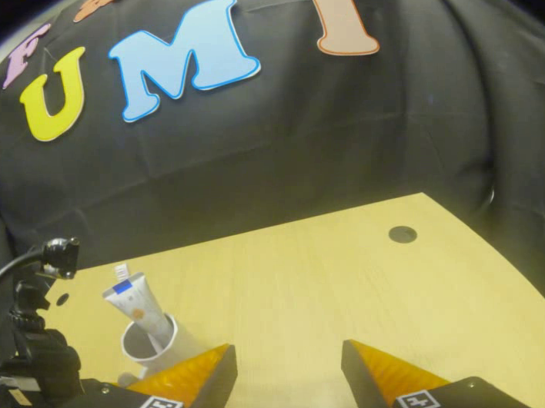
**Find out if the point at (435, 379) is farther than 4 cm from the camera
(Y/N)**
Y.

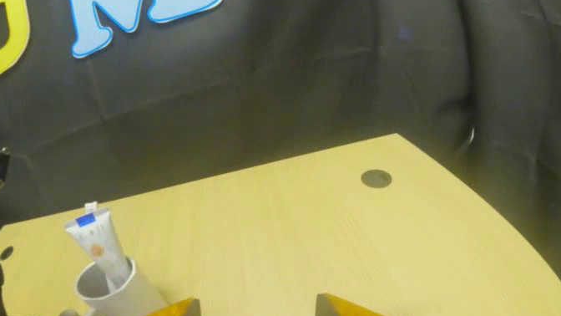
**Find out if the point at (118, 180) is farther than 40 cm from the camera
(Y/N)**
Y.

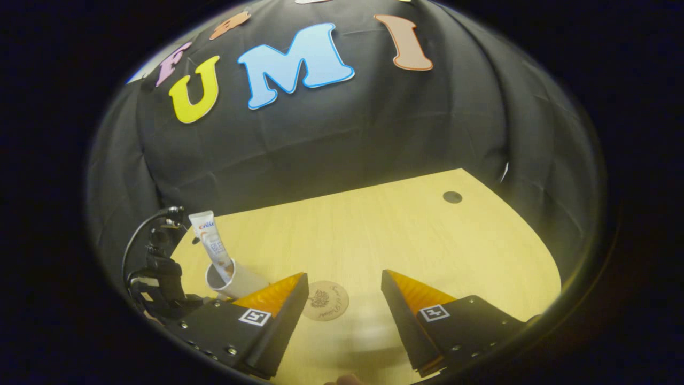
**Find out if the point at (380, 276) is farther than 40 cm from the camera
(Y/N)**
N.

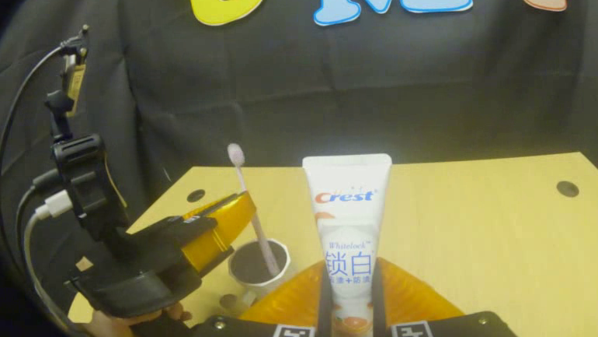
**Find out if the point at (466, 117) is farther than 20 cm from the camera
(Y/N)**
Y.

